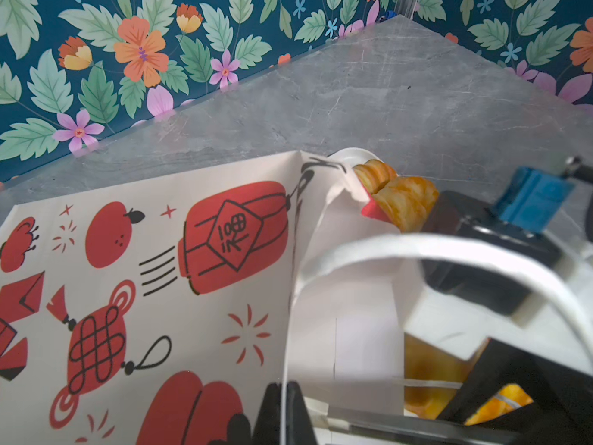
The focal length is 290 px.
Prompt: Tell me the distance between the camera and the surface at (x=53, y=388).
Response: 0.144m

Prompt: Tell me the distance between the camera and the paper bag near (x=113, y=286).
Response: 0.161m

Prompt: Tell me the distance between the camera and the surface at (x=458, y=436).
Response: 0.150m

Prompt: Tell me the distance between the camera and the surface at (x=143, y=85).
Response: 0.432m

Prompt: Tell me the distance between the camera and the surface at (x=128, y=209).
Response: 0.185m

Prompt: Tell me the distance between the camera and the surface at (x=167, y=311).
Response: 0.140m

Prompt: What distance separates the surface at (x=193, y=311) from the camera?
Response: 0.134m

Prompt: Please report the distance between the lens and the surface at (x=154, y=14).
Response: 0.391m

